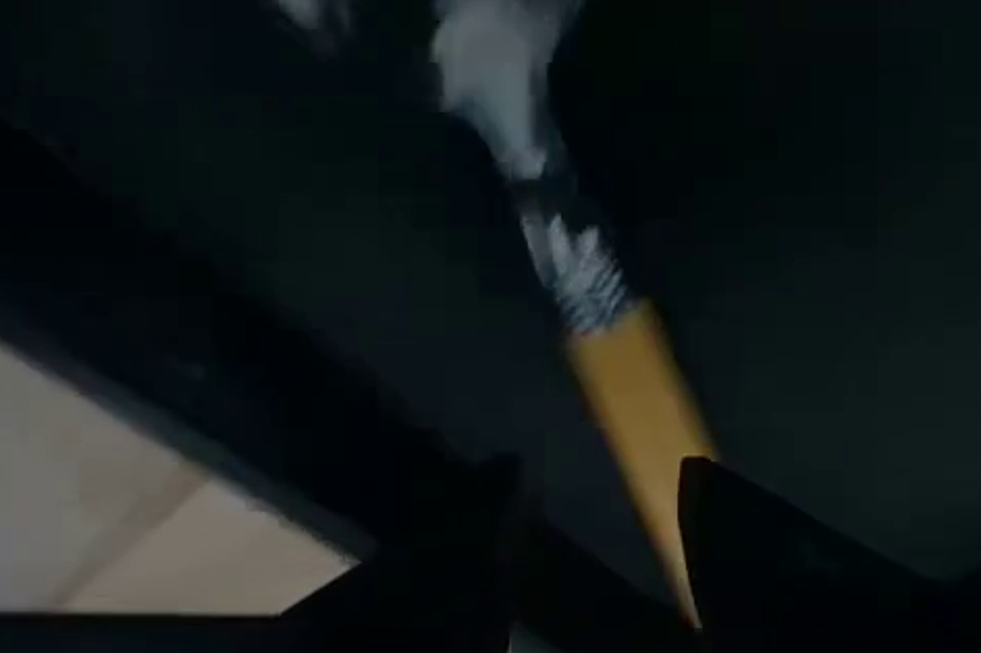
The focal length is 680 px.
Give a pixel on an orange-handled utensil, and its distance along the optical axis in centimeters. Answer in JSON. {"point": [639, 412], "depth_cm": 12}
